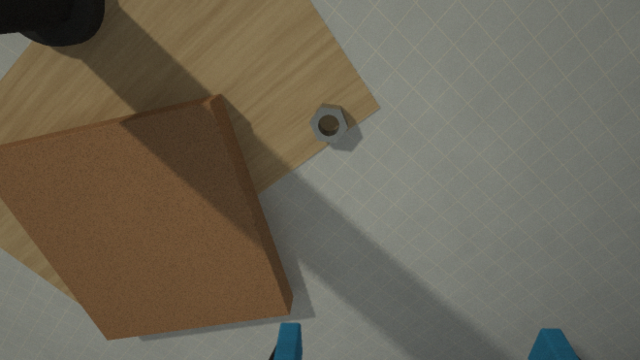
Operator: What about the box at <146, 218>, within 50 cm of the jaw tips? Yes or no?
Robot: Yes
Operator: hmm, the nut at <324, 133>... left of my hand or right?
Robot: Left
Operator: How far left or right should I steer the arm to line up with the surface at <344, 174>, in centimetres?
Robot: 2.3 cm left
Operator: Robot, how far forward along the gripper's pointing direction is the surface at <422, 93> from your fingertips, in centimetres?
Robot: ~28.9 cm
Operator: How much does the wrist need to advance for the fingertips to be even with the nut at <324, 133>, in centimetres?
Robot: ~27.5 cm
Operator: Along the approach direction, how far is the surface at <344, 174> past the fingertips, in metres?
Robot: ~0.286 m
